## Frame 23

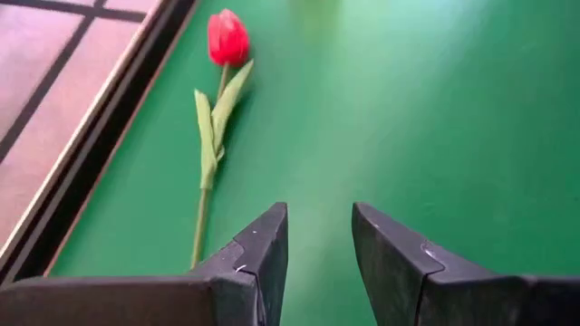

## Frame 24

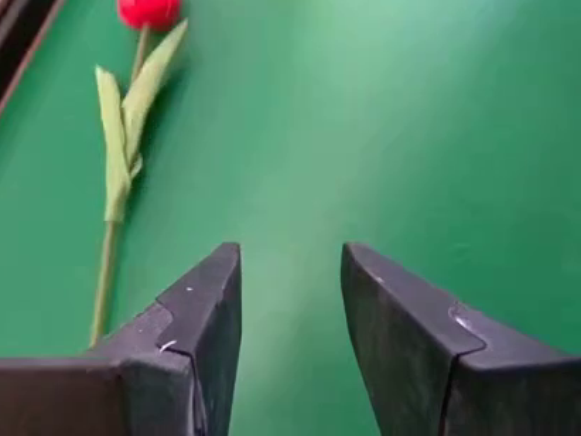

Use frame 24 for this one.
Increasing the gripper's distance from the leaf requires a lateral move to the right.
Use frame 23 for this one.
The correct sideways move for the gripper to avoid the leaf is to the right.
